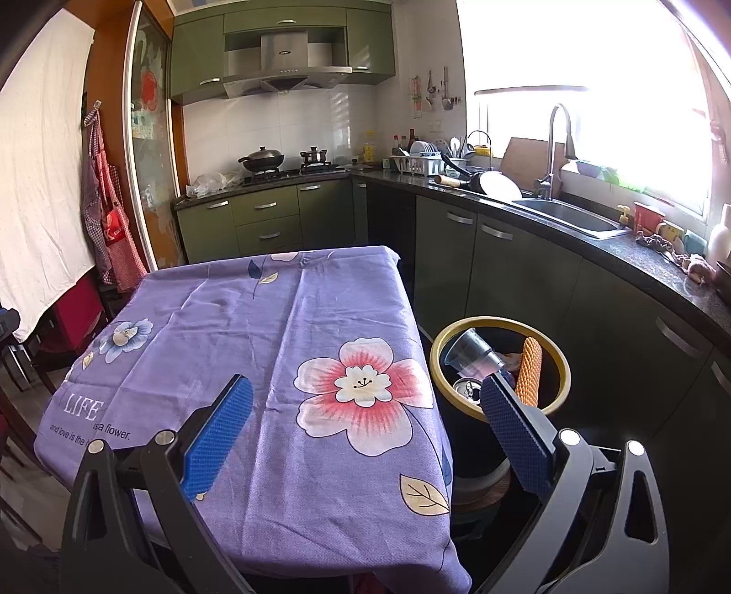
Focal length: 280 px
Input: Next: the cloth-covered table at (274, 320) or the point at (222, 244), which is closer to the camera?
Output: cloth-covered table at (274, 320)
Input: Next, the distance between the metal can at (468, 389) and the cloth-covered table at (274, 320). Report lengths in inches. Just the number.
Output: 12.3
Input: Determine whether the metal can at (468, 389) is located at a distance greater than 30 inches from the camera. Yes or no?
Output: no
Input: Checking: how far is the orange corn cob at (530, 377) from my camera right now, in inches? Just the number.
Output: 13.6
